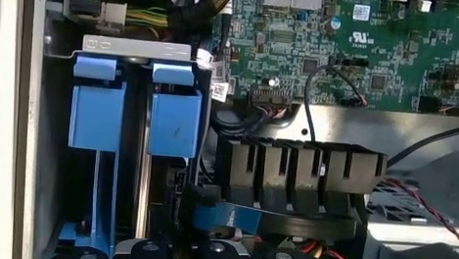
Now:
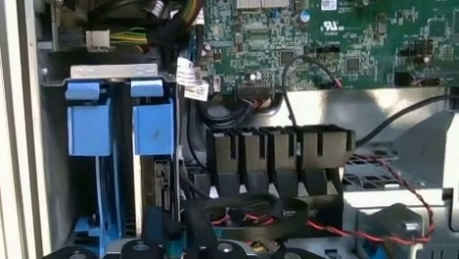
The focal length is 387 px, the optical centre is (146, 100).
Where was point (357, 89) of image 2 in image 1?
[379, 110]
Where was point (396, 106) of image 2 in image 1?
[416, 133]
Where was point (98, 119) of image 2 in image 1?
[109, 105]
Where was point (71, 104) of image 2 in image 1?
[79, 83]
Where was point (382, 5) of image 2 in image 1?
[417, 21]
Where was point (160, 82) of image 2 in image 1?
[189, 69]
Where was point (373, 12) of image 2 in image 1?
[406, 28]
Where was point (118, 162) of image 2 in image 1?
[121, 162]
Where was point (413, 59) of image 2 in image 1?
[441, 84]
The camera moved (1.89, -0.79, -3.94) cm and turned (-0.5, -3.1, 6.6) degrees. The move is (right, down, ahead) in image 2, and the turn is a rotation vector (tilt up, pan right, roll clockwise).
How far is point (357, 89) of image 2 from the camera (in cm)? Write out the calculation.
Same point in image 1: (379, 110)
Lens distortion: small
Without the rotation = (379, 110) rotated by (0.5, 3.1, -6.6) degrees = (408, 78)
Shift in x = 408 - 357 = 51 px
Pixels from centre = 408 - 146 = 262 px
Depth = (focal length · move right - pixels from centre · move ahead) / shift = (387 · 1.89 - 262 · (-3.94)) / 51 = (731.43 - (-1032.28)) / 51 = 1763.71 / 51 = 34.6 cm
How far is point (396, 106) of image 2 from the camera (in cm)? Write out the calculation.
Same point in image 1: (416, 133)
Lens distortion: small
Without the rotation = (416, 133) rotated by (0.5, 3.1, -6.6) degrees = (450, 97)
Shift in x = 450 - 396 = 54 px
Pixels from centre = 450 - 146 = 304 px
Depth = (focal length · move right - pixels from centre · move ahead) / shift = (387 · 1.89 - 304 · (-3.94)) / 54 = (731.43 - (-1197.76)) / 54 = 1929.19 / 54 = 35.7 cm
